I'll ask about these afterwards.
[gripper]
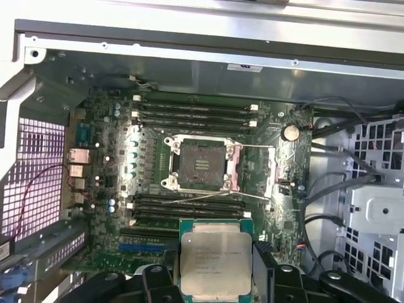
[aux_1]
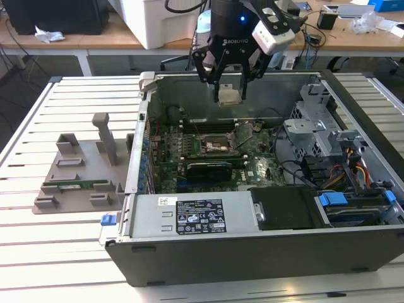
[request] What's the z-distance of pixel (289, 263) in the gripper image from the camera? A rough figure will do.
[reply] The depth is 0.33 metres.
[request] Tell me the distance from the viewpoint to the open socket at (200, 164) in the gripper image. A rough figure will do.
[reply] Its depth is about 0.33 metres.
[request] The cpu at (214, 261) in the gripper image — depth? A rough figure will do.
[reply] 0.15 metres.
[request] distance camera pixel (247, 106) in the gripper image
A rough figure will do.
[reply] Pixel (247, 106) in the gripper image sits about 0.32 metres away.
